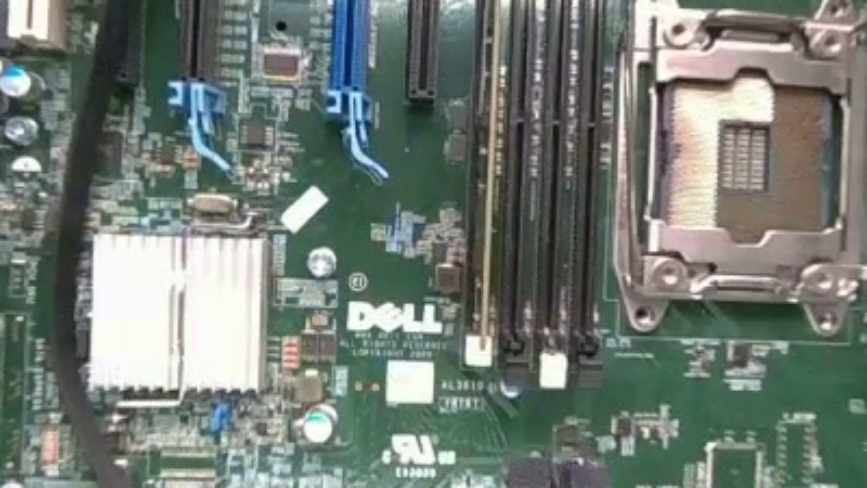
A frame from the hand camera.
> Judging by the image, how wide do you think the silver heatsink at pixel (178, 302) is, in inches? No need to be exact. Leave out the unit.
2
